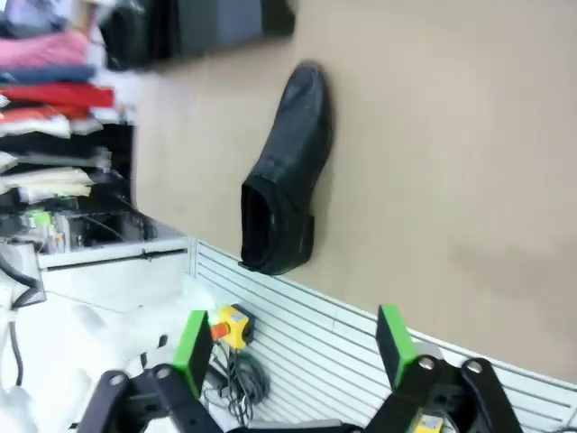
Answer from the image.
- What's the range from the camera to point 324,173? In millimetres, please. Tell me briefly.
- 423 mm.
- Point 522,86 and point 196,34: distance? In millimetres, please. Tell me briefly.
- ~477 mm
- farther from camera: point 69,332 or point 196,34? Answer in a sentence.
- Point 69,332 is further.
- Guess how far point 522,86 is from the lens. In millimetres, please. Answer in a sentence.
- That's 247 mm.
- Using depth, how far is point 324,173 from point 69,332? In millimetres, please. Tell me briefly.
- 678 mm
